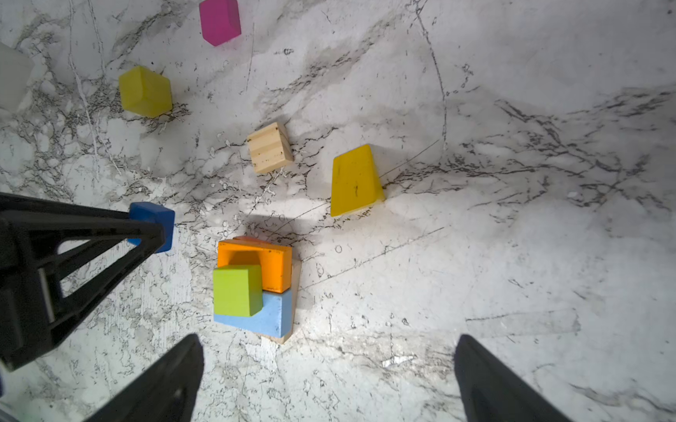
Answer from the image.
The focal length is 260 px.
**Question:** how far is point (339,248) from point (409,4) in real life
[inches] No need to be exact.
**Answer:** Around 7 inches.

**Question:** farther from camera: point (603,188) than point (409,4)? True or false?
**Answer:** False.

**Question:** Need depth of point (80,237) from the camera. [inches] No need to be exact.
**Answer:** Around 5 inches.

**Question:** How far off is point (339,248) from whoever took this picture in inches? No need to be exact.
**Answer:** Around 8 inches.

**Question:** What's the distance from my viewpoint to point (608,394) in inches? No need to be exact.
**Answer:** Around 6 inches.

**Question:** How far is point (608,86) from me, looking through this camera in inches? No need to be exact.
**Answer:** Around 6 inches.

